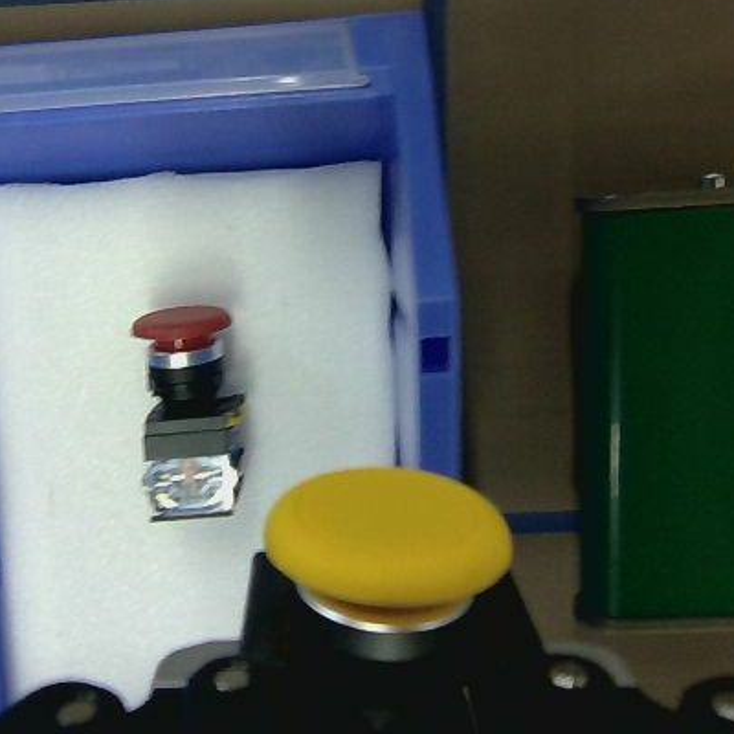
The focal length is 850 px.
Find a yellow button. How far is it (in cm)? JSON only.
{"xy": [399, 540], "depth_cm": 13.3}
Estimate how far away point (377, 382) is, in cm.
34.5
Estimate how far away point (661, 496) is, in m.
0.309
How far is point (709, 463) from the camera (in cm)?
30.7
